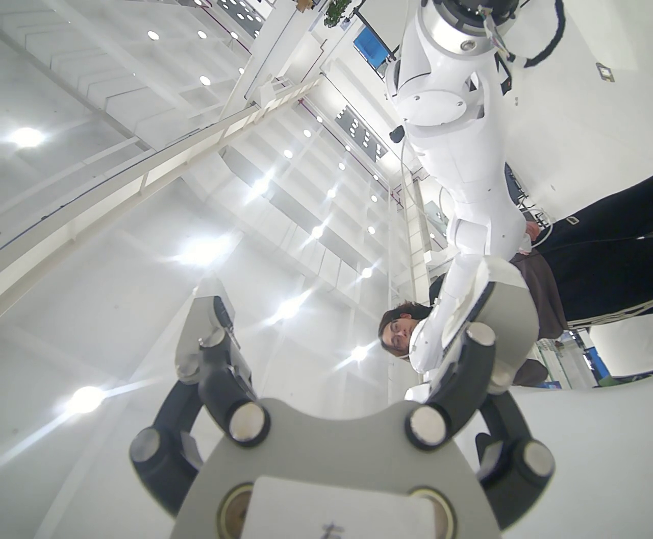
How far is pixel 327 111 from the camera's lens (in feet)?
22.881

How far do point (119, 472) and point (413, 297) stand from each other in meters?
5.518

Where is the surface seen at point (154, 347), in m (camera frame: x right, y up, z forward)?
(-2.034, -1.061, 2.721)

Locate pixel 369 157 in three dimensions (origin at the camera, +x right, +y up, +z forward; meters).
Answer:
(1.172, 2.892, 7.197)

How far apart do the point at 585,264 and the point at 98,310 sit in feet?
13.687

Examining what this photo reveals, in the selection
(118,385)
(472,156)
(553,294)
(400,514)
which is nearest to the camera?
(400,514)

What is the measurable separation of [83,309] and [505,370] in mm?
3648

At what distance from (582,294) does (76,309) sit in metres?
4.250

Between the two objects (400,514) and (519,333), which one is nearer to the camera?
(400,514)

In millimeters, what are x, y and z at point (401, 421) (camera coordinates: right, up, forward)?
(20, -45, 65)

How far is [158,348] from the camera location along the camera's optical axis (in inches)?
107.64

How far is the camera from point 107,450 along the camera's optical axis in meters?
2.056

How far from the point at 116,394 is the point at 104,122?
12.066ft

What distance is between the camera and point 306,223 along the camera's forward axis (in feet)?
16.700

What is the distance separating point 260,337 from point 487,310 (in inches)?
145.69

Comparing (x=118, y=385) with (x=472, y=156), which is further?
(x=118, y=385)

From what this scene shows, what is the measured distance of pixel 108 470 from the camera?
1.952 m

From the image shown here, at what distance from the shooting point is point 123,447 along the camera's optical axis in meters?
2.146

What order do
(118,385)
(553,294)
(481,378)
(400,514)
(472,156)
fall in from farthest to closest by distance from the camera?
(118,385)
(553,294)
(472,156)
(481,378)
(400,514)

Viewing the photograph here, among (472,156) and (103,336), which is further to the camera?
(103,336)

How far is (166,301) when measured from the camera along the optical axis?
301.0 centimetres

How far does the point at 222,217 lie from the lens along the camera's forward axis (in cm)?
397.7

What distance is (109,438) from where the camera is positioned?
2.110 metres
